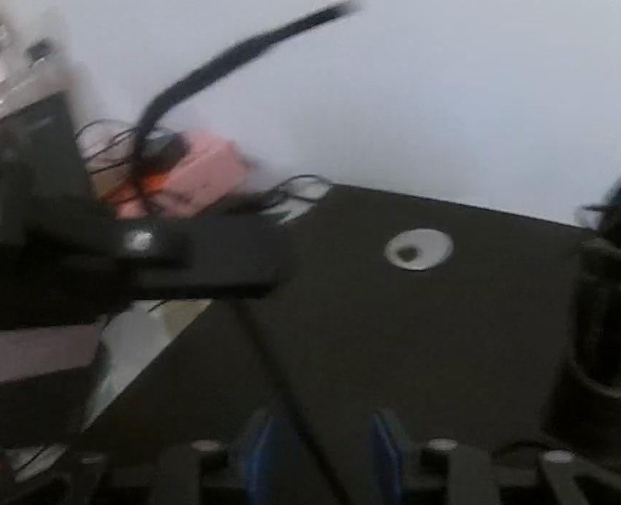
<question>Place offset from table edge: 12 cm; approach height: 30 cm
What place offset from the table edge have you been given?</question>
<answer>12 cm</answer>
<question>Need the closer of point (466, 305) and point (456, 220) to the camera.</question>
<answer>point (466, 305)</answer>
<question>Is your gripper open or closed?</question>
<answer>It is open.</answer>
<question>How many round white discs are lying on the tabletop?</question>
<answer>There is one round white disc on the tabletop.</answer>
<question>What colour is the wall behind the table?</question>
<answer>The wall is white.</answer>
